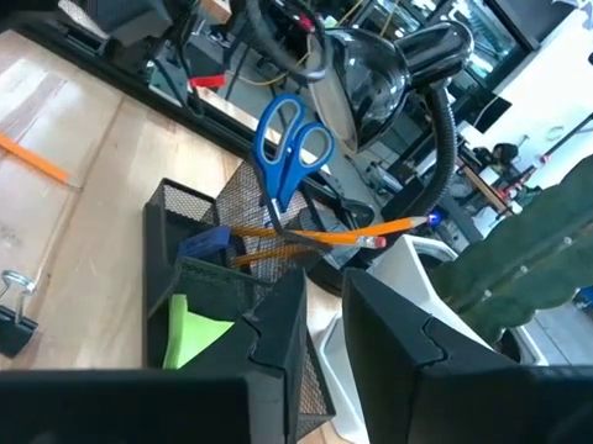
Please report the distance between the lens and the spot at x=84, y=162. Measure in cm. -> roughly 34.8 cm
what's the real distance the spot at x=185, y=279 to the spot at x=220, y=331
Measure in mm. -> roughly 56 mm
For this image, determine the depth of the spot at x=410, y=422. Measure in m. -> roughly 0.065 m
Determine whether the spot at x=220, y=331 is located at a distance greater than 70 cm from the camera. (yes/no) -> no
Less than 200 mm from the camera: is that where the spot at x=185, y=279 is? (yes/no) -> no
